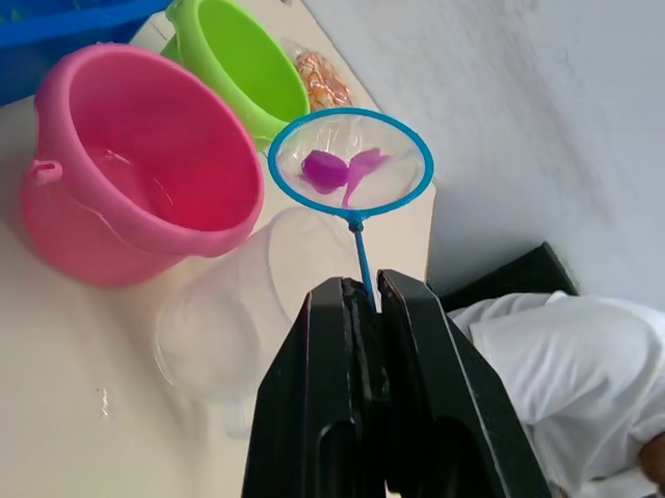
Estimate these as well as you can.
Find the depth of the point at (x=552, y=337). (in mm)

791 millimetres

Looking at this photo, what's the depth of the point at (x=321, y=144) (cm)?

19.6 centimetres

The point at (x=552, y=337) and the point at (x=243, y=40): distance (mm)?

769 millimetres

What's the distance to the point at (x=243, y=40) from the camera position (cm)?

31.5 centimetres

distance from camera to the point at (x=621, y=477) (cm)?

77.7 centimetres

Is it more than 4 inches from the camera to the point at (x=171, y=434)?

yes

